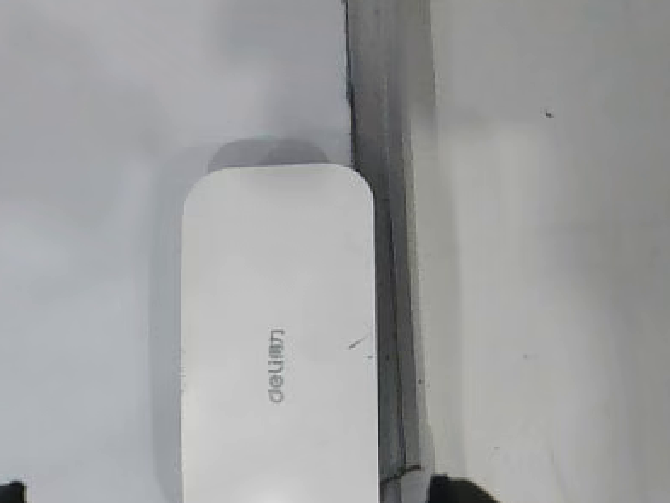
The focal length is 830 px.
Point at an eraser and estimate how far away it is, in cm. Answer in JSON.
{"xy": [278, 420], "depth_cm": 26.6}
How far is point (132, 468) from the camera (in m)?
0.308
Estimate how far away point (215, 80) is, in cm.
31.4
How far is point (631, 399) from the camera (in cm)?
28.9
